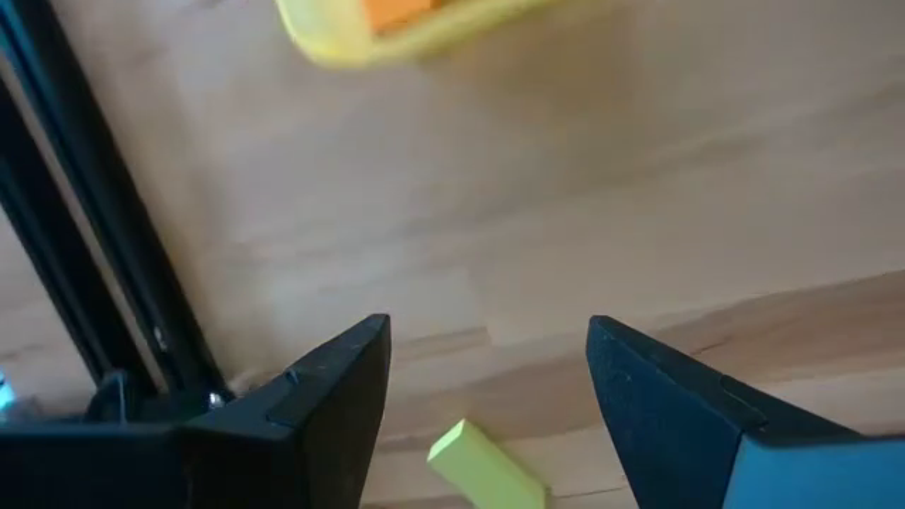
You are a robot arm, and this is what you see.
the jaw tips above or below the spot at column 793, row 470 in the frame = above
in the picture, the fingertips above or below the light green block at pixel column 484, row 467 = above
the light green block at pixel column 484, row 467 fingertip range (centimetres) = 17
